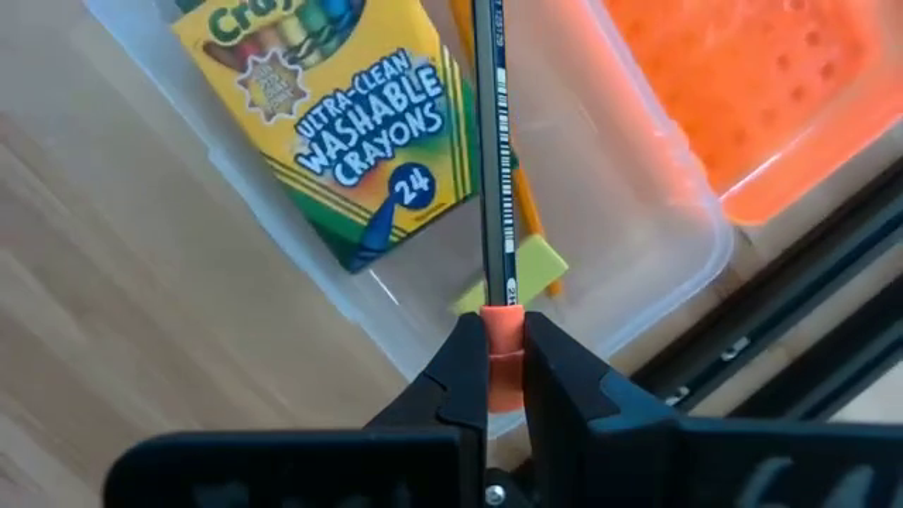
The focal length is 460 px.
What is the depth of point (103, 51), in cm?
16.8
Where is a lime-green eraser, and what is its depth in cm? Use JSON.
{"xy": [541, 263], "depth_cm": 19.4}
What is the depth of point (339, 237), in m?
0.16
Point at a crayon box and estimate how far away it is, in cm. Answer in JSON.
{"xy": [330, 71], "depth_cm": 15.1}
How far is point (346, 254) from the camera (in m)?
0.16
